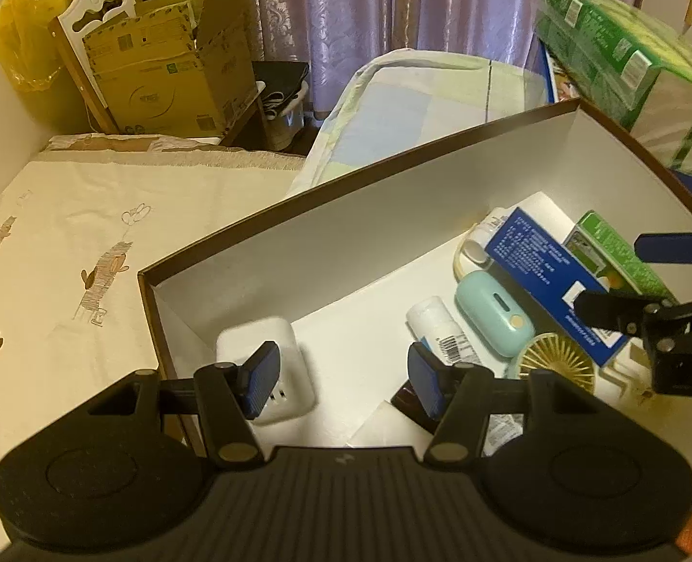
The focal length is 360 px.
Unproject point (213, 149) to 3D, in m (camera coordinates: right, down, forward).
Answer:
(-0.329, -0.324, 0.809)

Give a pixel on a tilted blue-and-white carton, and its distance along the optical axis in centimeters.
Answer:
(537, 264), 21.4 centimeters

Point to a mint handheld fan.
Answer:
(493, 312)

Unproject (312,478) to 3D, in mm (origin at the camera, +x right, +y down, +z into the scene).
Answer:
(-6, 34, 56)

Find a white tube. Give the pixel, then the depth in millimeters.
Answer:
(438, 327), 229 millimeters

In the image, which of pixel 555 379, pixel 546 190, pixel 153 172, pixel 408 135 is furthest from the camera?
pixel 153 172

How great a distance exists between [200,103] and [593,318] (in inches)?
37.52

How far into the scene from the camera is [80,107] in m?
0.89

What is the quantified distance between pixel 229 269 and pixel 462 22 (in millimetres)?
1348

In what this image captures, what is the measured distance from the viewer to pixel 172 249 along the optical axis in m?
0.65

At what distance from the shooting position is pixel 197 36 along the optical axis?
642 mm

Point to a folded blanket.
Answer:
(426,99)

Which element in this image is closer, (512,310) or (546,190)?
(512,310)

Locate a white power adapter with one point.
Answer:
(285,341)

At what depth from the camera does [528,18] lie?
92.2 cm

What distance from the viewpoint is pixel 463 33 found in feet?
3.48

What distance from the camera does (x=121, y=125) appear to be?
884 millimetres

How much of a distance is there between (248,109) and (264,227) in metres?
1.04

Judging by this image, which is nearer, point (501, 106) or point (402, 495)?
point (402, 495)

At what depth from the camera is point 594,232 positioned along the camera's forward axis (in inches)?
8.93

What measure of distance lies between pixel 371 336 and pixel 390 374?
0.03 m

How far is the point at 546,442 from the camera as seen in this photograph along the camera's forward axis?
0.191 ft

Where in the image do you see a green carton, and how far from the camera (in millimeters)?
(614, 254), 216 millimeters
